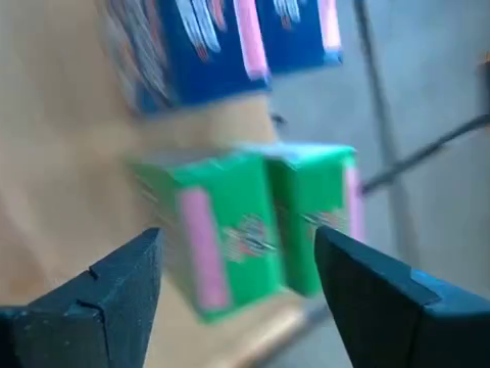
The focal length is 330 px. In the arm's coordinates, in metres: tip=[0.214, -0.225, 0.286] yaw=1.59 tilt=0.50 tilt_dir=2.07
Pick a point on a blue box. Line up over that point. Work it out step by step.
Blue box: at (299, 21)
Spot straight below the gripper: (194, 215)
Offset right in the picture ≈ 0.043 m
Offset up in the picture ≈ 0.083 m
Picture right, in the arm's axes = (cos(yaw), sin(yaw)) = (cos(1.59), sin(1.59)) = (-0.019, 1.000)
Picture up, in the arm's axes = (-sin(yaw), cos(yaw)) = (-1.000, -0.019)
Move = offset right × picture right + offset up × picture up = 0.043 × (-0.019, 1.000) + 0.083 × (-1.000, -0.019) = (-0.084, 0.041) m
Target = tip + move = (0.214, -0.225) + (-0.084, 0.041) = (0.130, -0.184) m
Distance to move = √((-0.084)² + 0.041²) = 0.093 m
Lined up to begin with (within 0.02 m)? 0.093 ≥ 0.02, so no
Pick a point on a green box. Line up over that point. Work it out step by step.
Green box: at (312, 169)
Spot straight below the gripper: (194, 215)
Offset right in the picture ≈ 0.053 m
Offset up in the picture ≈ 0.020 m
Picture right, in the arm's axes = (cos(yaw), sin(yaw)) = (cos(1.59), sin(1.59)) = (-0.019, 1.000)
Picture up, in the arm's axes = (-sin(yaw), cos(yaw)) = (-1.000, -0.019)
Move = offset right × picture right + offset up × picture up = 0.053 × (-0.019, 1.000) + 0.020 × (-1.000, -0.019) = (-0.021, 0.053) m
Target = tip + move = (0.214, -0.225) + (-0.021, 0.053) = (0.193, -0.172) m
Distance to move = √((-0.021)² + 0.053²) = 0.057 m
Lined up to begin with (within 0.02 m)? 0.057 ≥ 0.02, so no
